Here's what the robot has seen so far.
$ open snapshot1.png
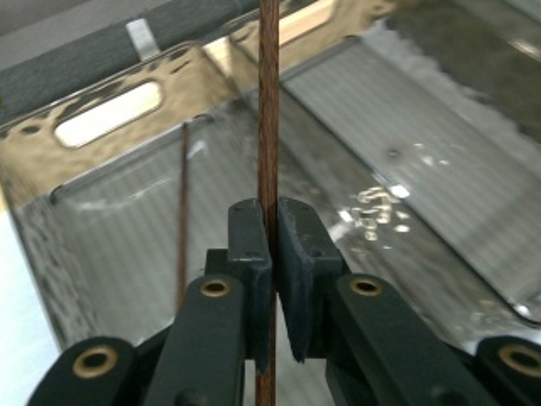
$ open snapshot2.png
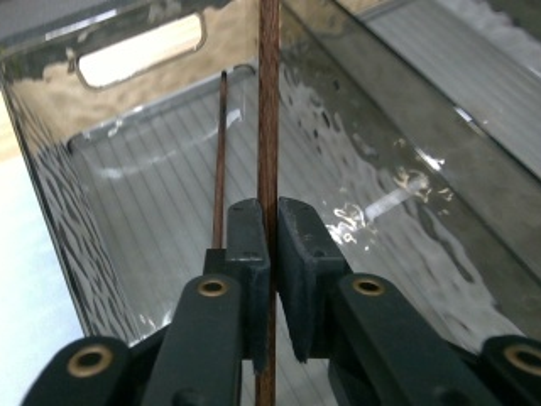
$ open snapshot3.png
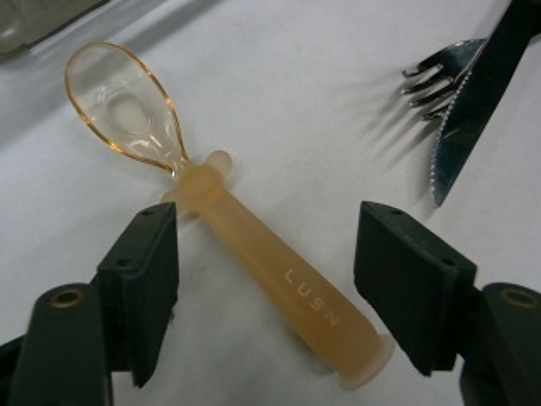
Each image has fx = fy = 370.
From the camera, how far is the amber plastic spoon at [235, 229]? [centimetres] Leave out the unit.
11.3
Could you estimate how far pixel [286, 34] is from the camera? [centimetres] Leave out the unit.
14.4
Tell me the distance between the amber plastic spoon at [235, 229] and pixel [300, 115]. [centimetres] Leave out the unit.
5.1
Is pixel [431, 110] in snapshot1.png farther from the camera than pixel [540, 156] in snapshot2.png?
Yes.
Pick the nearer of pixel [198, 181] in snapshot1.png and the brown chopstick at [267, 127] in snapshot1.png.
brown chopstick at [267, 127] in snapshot1.png
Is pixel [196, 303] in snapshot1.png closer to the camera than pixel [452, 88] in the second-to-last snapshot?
Yes.
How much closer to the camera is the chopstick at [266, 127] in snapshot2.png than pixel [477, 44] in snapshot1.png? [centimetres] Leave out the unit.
19.7
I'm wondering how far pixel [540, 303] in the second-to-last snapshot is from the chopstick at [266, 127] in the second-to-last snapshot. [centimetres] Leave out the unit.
12.8
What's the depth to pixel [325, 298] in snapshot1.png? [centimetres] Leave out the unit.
7.7
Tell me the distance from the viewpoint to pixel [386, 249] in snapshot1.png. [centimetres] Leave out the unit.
23.7
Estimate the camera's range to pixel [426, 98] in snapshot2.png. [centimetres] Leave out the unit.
18.6
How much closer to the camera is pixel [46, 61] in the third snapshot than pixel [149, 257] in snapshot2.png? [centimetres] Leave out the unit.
8.8
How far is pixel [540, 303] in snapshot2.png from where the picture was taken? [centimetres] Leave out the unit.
14.4
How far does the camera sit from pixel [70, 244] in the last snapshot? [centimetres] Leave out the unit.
11.0
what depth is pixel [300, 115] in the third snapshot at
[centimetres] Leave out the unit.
13.6
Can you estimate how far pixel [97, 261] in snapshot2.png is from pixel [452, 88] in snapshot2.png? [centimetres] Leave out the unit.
26.9
